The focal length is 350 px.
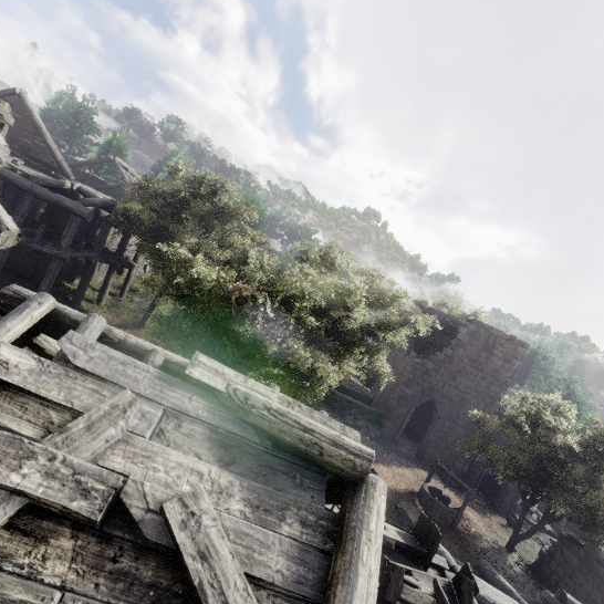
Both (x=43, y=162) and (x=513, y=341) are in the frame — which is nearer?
(x=43, y=162)

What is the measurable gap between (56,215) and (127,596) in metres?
20.9

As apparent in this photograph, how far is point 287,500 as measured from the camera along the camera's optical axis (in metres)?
3.66

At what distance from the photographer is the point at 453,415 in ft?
74.0

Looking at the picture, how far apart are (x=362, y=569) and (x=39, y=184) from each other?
20.3 metres

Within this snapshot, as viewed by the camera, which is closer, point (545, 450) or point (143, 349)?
point (143, 349)

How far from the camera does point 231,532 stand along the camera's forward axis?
3144mm

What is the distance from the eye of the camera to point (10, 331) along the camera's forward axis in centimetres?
365

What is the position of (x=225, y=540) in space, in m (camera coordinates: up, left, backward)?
(-2.04, 0.65, -3.00)

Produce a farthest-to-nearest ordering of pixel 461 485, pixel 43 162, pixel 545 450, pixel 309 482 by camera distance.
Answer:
pixel 43 162, pixel 461 485, pixel 545 450, pixel 309 482

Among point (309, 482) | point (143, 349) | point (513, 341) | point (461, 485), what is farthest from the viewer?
point (513, 341)

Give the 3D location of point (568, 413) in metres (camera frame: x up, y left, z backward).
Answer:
(-4.91, -11.71, -15.52)

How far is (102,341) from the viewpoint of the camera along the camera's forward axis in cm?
434

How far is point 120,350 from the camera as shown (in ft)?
14.1

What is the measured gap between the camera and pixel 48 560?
2.54 meters

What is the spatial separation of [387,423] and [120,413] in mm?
21466

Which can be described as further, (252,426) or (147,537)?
(252,426)

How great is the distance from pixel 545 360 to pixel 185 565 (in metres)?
51.4

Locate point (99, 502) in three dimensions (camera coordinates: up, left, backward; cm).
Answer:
(-162, 163, -283)

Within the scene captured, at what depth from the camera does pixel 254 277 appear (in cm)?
1187

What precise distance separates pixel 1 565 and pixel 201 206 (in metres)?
17.1

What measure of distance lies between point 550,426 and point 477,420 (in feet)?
9.62

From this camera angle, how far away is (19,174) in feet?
55.2
